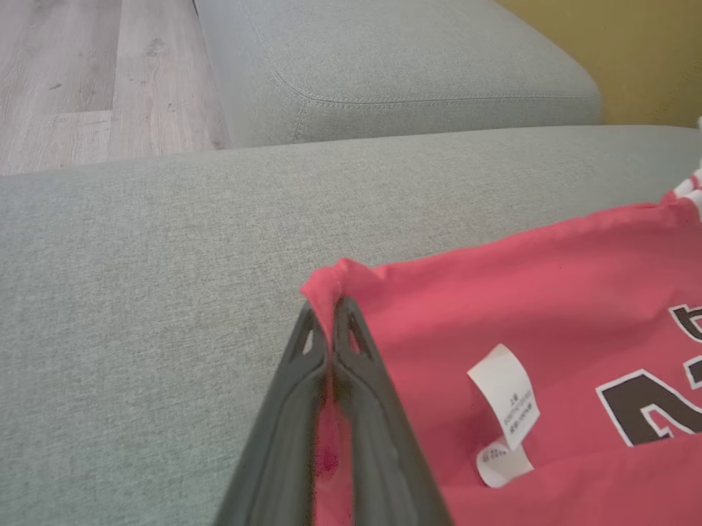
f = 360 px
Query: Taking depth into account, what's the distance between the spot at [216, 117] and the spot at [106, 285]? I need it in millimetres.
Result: About 872 mm apart.
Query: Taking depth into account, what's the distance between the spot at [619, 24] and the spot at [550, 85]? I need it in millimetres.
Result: About 211 mm apart.
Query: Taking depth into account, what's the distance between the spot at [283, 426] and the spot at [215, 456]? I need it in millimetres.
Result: About 92 mm apart.
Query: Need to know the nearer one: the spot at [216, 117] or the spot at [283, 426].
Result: The spot at [283, 426], by the look of it.
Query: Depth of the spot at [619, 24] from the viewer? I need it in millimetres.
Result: It's roughly 595 mm from the lens.
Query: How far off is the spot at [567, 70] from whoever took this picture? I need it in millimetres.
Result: 568 mm from the camera.
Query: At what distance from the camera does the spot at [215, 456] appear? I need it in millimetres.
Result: I'd estimate 130 mm.
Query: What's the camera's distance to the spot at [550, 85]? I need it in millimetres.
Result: 530 mm, roughly.
